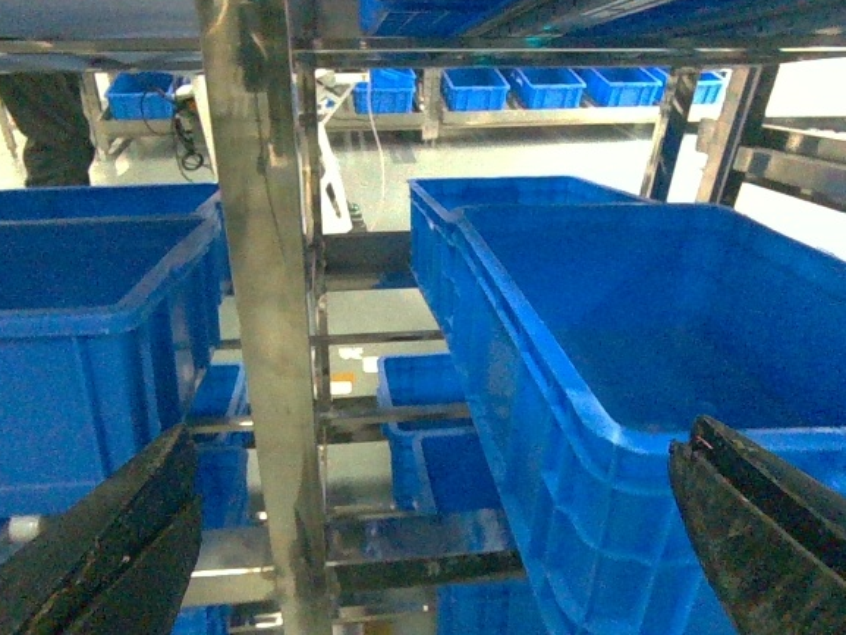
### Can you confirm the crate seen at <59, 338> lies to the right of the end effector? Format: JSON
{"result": false}

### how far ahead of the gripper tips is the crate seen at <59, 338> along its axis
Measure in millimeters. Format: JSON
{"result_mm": 260}

